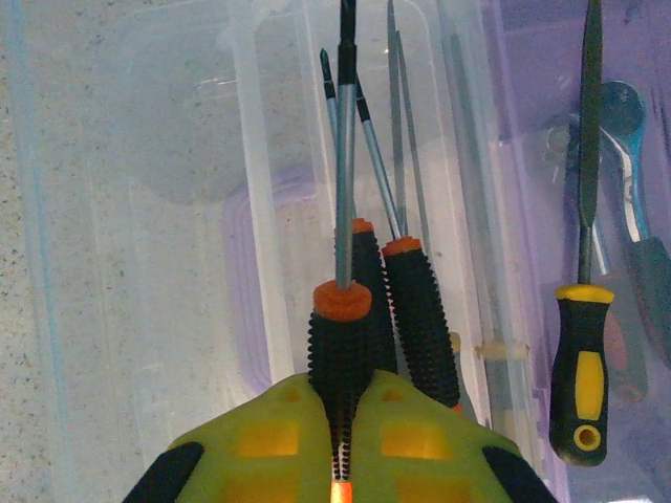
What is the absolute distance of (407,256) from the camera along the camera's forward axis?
10.9 centimetres

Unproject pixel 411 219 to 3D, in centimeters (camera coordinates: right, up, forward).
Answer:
(4.2, 1.7, 22.6)

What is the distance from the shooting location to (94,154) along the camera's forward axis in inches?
9.60

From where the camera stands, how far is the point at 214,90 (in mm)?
238

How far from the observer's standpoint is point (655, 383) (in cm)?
21.5

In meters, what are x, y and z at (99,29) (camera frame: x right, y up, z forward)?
(-0.143, 0.134, 0.245)

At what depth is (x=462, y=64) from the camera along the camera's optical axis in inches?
6.04

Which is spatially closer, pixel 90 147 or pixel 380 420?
pixel 380 420

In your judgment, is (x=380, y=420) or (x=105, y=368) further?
(x=105, y=368)

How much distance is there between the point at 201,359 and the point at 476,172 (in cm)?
18.1

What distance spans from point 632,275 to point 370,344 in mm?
199

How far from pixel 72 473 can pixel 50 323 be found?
9.1 centimetres

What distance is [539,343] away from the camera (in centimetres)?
22.0

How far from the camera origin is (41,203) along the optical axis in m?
0.246

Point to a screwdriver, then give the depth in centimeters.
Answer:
(341, 341), 8.3 centimeters

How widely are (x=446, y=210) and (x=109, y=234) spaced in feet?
0.647

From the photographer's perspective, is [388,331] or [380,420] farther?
[388,331]

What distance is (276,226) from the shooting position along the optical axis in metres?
0.233
